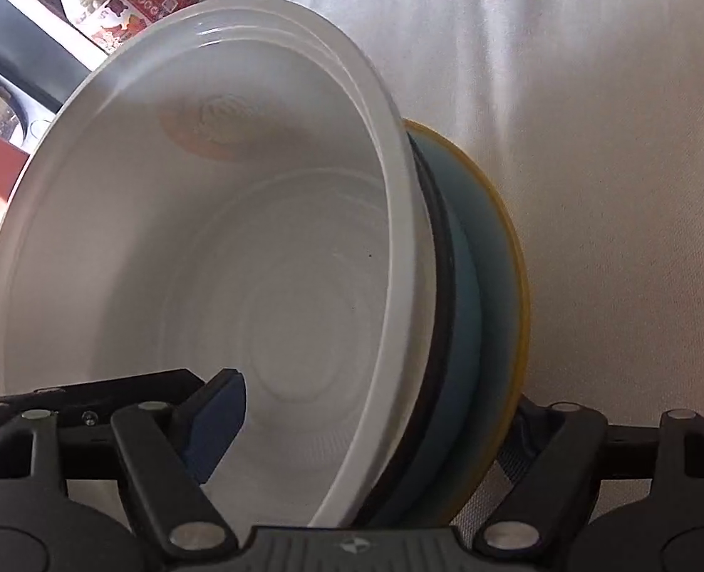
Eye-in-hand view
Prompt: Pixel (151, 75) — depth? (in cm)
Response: 13.2

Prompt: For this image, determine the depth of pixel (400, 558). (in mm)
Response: 53

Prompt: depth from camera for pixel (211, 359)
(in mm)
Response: 160

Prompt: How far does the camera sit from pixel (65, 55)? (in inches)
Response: 54.2

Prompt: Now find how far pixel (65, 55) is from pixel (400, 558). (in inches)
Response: 69.6

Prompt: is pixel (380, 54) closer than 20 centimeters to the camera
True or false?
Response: False

